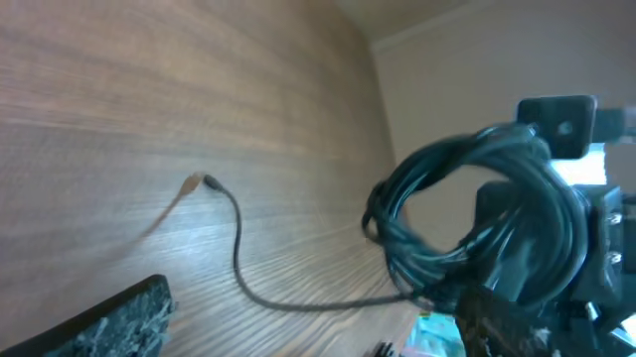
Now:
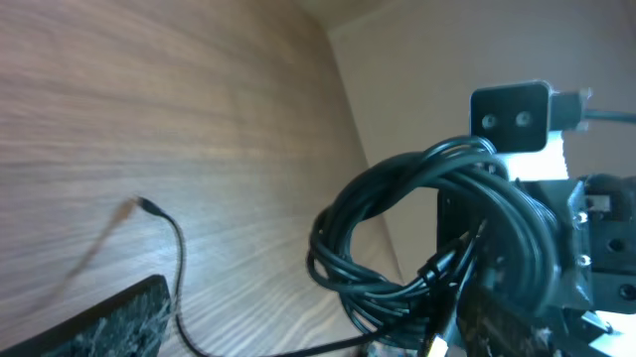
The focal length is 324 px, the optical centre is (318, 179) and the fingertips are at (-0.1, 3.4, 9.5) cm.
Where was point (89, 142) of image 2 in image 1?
[170, 123]
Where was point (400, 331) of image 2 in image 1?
[437, 294]
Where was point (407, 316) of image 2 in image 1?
[444, 281]
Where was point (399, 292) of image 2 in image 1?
[441, 256]
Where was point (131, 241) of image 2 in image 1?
[194, 213]
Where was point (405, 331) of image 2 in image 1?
[441, 294]
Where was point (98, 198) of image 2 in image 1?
[172, 172]
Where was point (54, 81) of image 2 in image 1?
[148, 69]
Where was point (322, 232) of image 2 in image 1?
[380, 197]
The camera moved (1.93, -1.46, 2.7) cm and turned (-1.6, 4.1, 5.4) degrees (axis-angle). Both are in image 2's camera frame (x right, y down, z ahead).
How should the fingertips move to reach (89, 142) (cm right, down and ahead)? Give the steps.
In image 1: (170, 123)
Lens distortion: small
Corrected for the turn = (170, 123) rotated by (1.6, -4.1, -5.4) degrees = (135, 127)
Parallax in x = 135 − 89 = 46 px
Pixels from centre = 135 − 318 = -183 px
Depth = (focal length × move right − pixels from centre × move ahead) ÷ parallax = (324 × 1.93 − (-183) × 2.7) ÷ 46 = (625.32 − (-494.1)) ÷ 46 = 1119.42 ÷ 46 = 24.3 cm
Right of the camera ≈ -17.4 cm
Down from the camera ≈ -2.8 cm
From the fingertips = (right, down, depth) − fingertips = (-17.4, -2.8, 24.3) − (-0.1, 3.4, 9.5) = (-17.3, -6.2, 14.8) cm
Between the fingers? no
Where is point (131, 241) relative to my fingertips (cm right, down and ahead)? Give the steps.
In image 1: (194, 213)
Lens distortion: small
Corrected for the turn = (194, 213) rotated by (1.6, -4.1, -5.4) degrees = (171, 218)
Parallax in x = 171 − 131 = 40 px
Pixels from centre = 171 − 318 = -147 px
Depth = (focal length × move right − pixels from centre × move ahead) ÷ parallax = (324 × 1.93 − (-147) × 2.7) ÷ 40 = (625.32 − (-396.9)) ÷ 40 = 1022.22 ÷ 40 = 25.6 cm
Right of the camera ≈ -15.0 cm
Down from the camera ≈ 5.0 cm
From the fingertips = (right, down, depth) − fingertips = (-15.0, 5.0, 25.6) − (-0.1, 3.4, 9.5) = (-14.9, 1.6, 16.1) cm
Between the fingers? no
